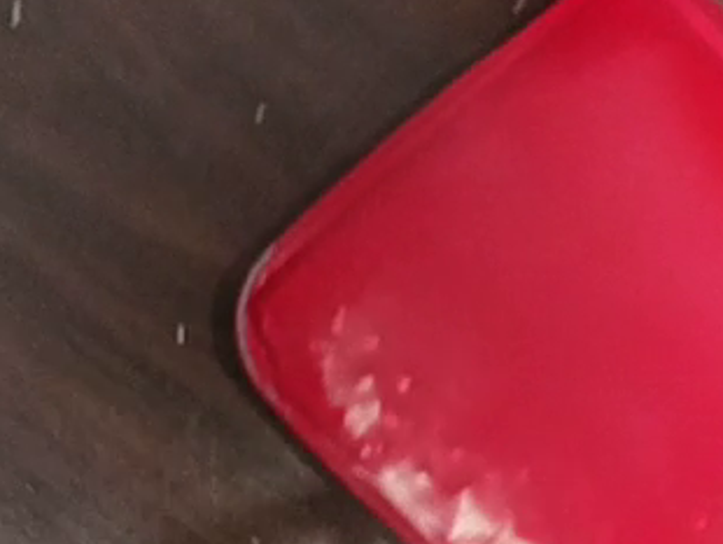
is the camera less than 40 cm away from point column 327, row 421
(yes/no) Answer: Yes.
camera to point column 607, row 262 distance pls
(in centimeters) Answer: It's roughly 21.3 cm from the lens.
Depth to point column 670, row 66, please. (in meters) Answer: Depth: 0.230 m.
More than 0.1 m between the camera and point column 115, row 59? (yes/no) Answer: Yes.
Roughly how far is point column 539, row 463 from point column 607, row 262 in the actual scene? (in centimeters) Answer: Roughly 6.0 cm in a straight line.
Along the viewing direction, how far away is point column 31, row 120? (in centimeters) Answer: About 18.8 cm from the camera.
